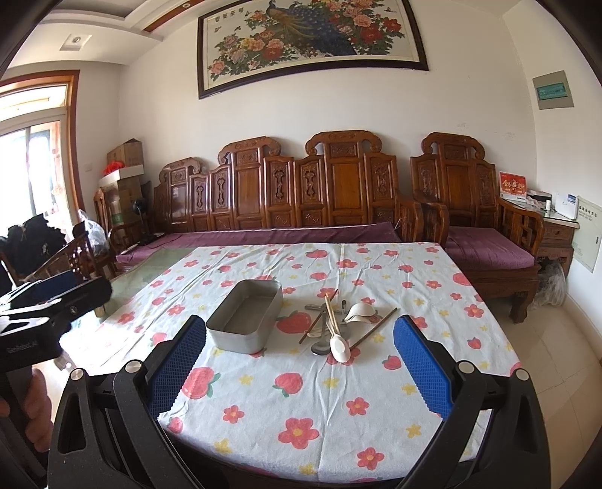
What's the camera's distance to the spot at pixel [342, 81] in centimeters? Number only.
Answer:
127.2
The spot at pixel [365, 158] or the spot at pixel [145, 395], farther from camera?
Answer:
spot at pixel [365, 158]
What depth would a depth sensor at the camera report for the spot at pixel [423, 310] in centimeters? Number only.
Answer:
48.3
